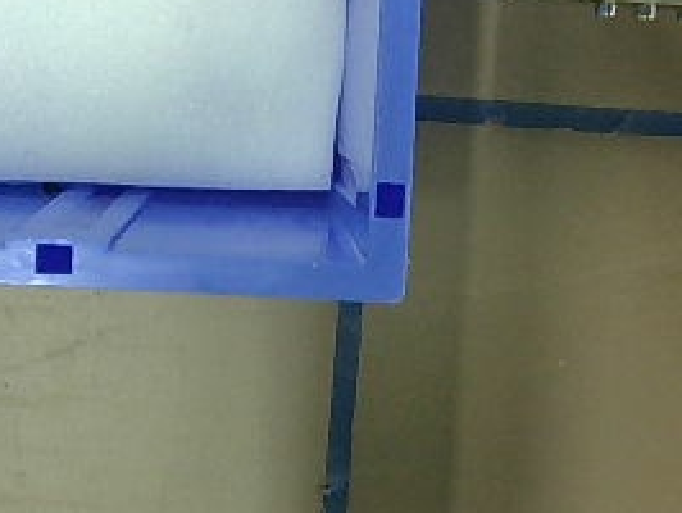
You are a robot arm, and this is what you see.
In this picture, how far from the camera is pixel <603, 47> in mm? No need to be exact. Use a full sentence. The camera sees pixel <603, 47> at a depth of 469 mm.
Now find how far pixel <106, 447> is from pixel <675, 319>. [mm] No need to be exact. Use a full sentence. As the crow flies, pixel <675, 319> to pixel <106, 447> is 236 mm.
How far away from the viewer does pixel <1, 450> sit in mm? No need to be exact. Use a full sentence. Looking through the camera, pixel <1, 450> is about 480 mm away.
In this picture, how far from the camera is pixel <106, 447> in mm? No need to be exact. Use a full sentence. In camera coordinates, pixel <106, 447> has a depth of 483 mm.
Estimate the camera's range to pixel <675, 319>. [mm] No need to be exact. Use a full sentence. The camera is separated from pixel <675, 319> by 488 mm.
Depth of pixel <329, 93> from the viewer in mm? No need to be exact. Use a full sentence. Looking through the camera, pixel <329, 93> is about 435 mm away.
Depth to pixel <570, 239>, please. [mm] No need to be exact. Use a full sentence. The scene depth at pixel <570, 239> is 481 mm.
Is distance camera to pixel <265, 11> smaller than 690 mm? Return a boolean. True
